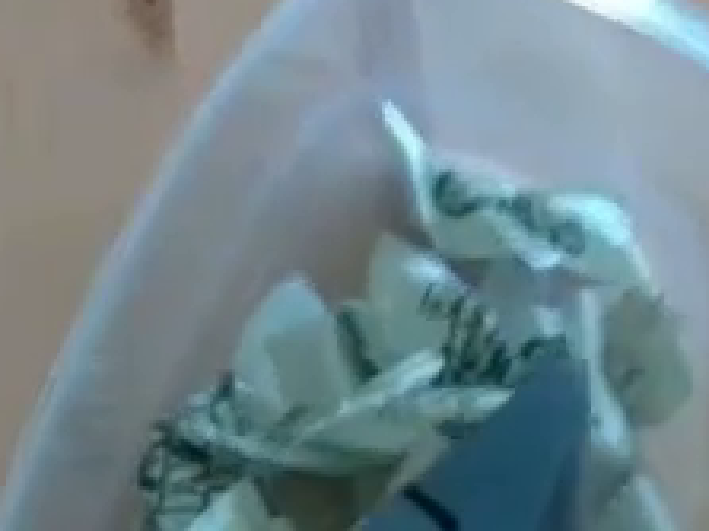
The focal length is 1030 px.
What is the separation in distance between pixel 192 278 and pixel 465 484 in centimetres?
10.8

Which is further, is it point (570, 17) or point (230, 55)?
point (230, 55)

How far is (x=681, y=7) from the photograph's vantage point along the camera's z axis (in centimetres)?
21.9

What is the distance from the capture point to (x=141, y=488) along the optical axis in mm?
153

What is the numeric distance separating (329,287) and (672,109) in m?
0.066

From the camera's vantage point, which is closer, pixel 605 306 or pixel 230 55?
pixel 605 306

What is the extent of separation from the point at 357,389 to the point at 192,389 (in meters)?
0.027

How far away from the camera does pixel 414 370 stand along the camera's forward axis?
0.498ft

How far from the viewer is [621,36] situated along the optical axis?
0.165m

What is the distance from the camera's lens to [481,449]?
82 millimetres

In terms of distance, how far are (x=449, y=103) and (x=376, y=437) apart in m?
0.070

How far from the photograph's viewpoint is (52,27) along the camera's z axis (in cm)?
19.0

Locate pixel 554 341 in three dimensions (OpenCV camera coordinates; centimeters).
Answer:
(3.1, 1.2, 15.8)

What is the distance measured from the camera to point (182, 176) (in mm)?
180

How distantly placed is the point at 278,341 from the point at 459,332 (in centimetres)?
2.6

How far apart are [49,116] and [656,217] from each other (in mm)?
106

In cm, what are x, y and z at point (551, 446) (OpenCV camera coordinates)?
(1.6, 1.4, 8.2)

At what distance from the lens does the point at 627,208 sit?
19.1 centimetres

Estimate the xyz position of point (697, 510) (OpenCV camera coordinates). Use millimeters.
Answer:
(59, 43, 173)

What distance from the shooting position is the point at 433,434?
148mm
